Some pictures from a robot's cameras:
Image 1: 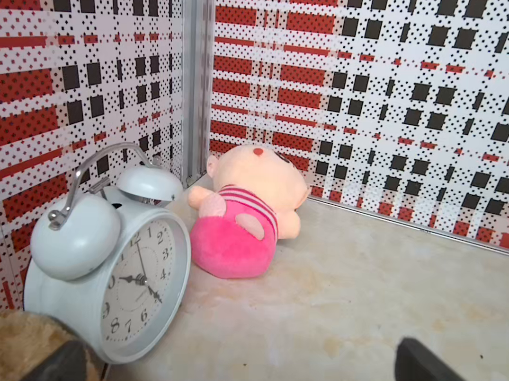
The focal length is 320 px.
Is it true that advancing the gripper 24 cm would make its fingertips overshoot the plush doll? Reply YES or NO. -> YES.
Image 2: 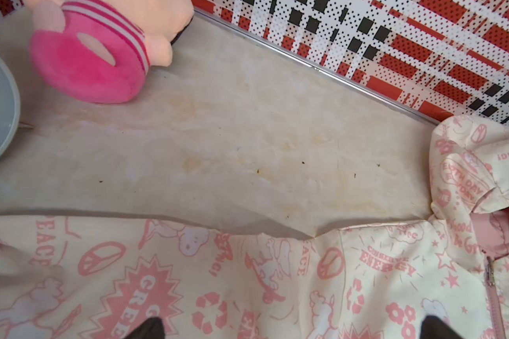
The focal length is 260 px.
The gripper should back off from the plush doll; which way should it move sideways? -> Right.
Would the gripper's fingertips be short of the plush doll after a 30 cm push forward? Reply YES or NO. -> NO.
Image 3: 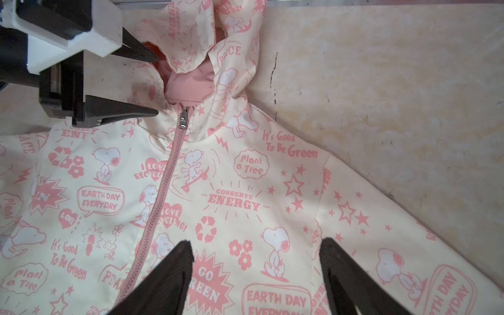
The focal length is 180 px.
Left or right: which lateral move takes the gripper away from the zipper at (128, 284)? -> Right.
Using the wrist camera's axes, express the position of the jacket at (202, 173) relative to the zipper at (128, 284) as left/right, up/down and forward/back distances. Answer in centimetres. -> Right: 8.2 cm, up: 12.5 cm, forward: 3.4 cm.
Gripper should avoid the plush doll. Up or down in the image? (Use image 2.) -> Down.
